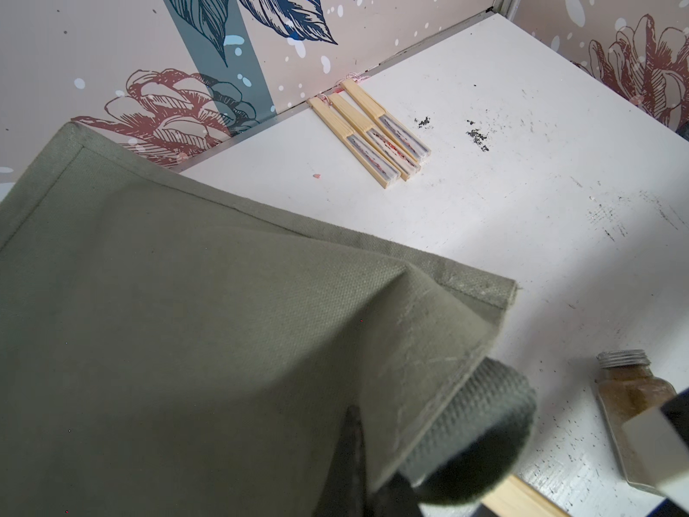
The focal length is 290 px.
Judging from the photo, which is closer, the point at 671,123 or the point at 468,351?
the point at 468,351

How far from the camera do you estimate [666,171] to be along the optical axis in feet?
1.38

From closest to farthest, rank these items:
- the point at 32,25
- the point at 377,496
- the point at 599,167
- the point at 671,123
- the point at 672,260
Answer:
the point at 377,496, the point at 32,25, the point at 672,260, the point at 599,167, the point at 671,123

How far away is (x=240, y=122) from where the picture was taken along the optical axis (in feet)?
1.64

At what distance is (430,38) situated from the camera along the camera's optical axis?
1.929 ft

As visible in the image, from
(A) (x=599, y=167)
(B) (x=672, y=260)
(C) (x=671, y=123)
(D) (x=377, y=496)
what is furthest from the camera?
(C) (x=671, y=123)

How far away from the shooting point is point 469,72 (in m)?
0.53

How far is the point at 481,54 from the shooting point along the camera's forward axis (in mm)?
545

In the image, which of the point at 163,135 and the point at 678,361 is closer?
the point at 678,361

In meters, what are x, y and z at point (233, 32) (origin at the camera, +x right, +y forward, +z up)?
(-0.152, 0.406, 0.292)

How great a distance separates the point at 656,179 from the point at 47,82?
0.82m

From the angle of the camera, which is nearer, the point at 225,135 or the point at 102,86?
the point at 102,86

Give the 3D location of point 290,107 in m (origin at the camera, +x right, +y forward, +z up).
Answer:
(-0.097, 0.532, 0.258)

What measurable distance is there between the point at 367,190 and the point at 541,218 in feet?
0.84

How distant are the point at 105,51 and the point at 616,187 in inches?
27.79

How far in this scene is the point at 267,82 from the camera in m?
0.48

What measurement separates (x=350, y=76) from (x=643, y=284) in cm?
56.3

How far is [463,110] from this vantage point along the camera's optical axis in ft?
1.60

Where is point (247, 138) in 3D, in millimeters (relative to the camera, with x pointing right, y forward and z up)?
(-157, 482, 184)

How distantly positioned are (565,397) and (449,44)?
0.60 metres

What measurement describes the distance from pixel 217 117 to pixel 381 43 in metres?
0.33

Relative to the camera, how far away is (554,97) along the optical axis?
493 mm

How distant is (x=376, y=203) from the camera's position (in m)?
0.42
